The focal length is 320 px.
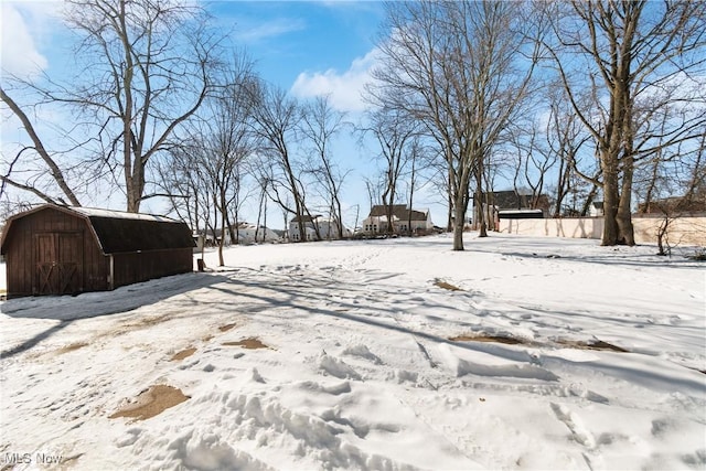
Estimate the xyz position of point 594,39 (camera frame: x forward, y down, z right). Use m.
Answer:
(14.84, -9.12, 11.19)

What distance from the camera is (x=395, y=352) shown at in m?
3.87

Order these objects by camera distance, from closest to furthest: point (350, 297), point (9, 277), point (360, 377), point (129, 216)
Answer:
point (360, 377) → point (350, 297) → point (9, 277) → point (129, 216)

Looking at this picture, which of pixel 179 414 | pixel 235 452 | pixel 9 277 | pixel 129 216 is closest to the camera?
pixel 235 452

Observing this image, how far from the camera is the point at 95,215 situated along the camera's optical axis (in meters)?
8.77

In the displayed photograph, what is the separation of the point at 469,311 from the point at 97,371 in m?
5.32

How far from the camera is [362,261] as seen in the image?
13.1m

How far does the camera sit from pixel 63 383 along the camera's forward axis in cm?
335

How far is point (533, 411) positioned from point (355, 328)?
2648mm

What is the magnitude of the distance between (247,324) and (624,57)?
1943cm

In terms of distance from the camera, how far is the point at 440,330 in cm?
467

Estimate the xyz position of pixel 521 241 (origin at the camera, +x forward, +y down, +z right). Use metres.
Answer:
(21.20, 0.37, 11.16)

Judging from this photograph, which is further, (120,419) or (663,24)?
(663,24)

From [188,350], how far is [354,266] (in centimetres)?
826

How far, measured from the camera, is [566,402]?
107 inches

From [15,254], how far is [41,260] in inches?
28.3

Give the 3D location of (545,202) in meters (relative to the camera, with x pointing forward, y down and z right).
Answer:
(50.38, -5.21, 30.33)

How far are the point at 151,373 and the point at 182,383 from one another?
22.7 inches

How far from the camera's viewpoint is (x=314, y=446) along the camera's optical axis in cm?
221

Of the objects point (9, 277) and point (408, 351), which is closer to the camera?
point (408, 351)

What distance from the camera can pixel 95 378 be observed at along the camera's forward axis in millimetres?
3418

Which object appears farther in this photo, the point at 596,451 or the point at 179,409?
the point at 179,409

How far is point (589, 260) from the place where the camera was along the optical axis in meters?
11.5
